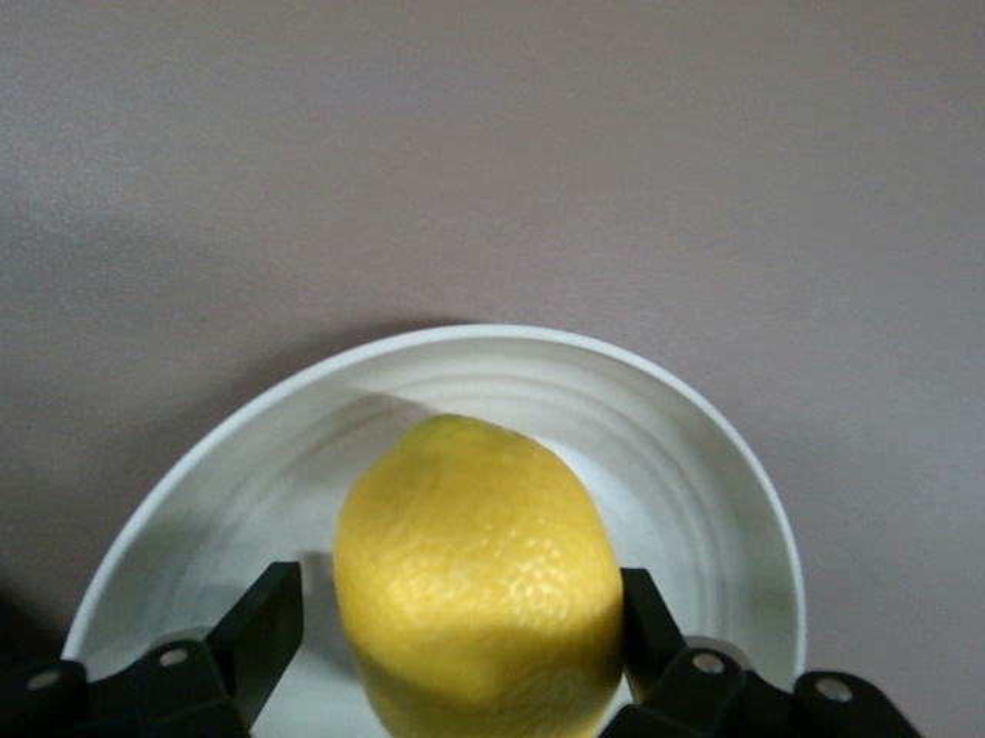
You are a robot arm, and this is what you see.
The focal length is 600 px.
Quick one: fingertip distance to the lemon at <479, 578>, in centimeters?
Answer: ~5.8 cm
